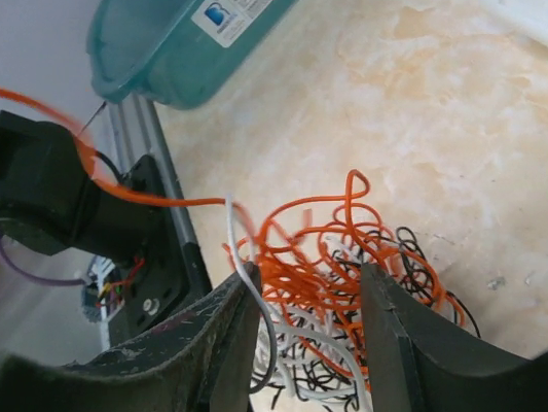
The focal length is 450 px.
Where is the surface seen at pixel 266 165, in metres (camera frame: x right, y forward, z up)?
(-0.005, 0.366, 0.033)

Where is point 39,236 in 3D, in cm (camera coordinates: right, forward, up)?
(-17.9, 36.3, -2.4)

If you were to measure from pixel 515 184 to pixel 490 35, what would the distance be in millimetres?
105

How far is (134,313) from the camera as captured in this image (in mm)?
396

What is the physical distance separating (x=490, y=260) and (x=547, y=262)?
0.026m

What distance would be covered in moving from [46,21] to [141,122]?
0.175m

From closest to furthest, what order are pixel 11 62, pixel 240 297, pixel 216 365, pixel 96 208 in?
pixel 216 365 → pixel 240 297 → pixel 96 208 → pixel 11 62

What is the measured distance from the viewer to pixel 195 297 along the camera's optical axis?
358mm

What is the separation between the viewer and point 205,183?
1.372 ft

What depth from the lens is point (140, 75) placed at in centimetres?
40.4

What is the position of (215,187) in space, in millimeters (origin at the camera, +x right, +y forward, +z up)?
(-51, 406, 16)

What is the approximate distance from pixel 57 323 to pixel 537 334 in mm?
476

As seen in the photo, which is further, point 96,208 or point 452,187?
point 96,208

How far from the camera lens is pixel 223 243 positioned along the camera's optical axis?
36.4cm

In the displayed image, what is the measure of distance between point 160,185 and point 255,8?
193mm

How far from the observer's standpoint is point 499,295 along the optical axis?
20.3cm

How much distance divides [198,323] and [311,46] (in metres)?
0.339

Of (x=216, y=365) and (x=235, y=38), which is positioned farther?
(x=235, y=38)

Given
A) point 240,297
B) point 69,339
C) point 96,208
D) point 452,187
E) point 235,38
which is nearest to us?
point 240,297

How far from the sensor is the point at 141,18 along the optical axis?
0.582 metres

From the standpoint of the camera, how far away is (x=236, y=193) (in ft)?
1.245

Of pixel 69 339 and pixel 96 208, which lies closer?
pixel 96 208

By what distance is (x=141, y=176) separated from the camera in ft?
1.590
